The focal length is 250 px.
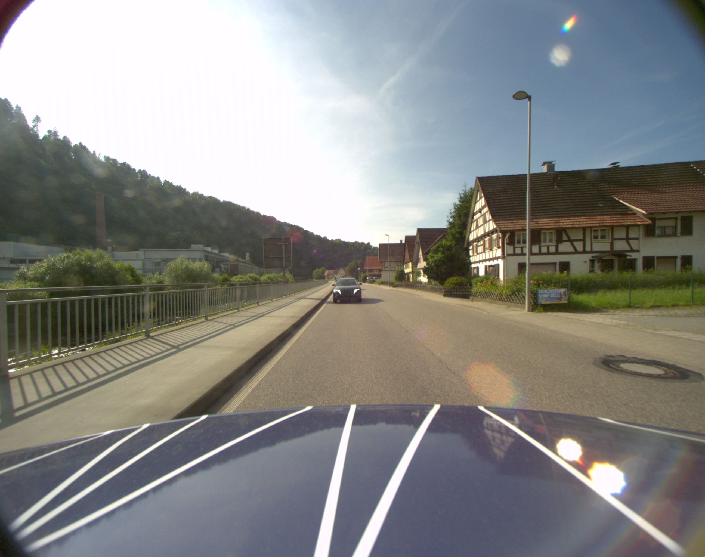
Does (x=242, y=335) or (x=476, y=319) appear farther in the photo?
(x=476, y=319)

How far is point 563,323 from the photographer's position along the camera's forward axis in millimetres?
7792

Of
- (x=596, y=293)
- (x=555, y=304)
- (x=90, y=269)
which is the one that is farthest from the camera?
(x=90, y=269)

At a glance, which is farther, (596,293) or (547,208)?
(547,208)

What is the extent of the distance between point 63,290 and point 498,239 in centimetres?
4695

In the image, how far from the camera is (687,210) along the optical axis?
16.0 meters

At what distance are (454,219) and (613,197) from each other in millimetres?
12953

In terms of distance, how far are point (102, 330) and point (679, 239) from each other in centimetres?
2913

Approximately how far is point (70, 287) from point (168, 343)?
128 ft

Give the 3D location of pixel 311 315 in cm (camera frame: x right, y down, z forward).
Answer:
(-193, 157, 1126)

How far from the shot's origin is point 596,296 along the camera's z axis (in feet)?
39.0

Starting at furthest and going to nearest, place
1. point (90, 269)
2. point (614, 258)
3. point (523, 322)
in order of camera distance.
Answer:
point (90, 269), point (614, 258), point (523, 322)

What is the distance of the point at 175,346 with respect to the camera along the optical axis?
18.2 feet

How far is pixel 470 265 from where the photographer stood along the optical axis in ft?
72.1

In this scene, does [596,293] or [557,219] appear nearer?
[596,293]

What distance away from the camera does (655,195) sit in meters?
18.2

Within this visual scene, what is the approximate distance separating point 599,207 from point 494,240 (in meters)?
7.21

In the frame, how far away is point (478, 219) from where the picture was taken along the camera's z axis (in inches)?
921

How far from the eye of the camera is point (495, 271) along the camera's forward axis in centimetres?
2019

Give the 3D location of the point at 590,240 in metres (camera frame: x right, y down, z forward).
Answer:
(16.50, -2.81, 17.28)

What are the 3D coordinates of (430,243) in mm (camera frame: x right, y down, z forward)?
(12396, -6136, 39856)

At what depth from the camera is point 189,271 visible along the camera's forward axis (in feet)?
176

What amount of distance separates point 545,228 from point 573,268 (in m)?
3.48
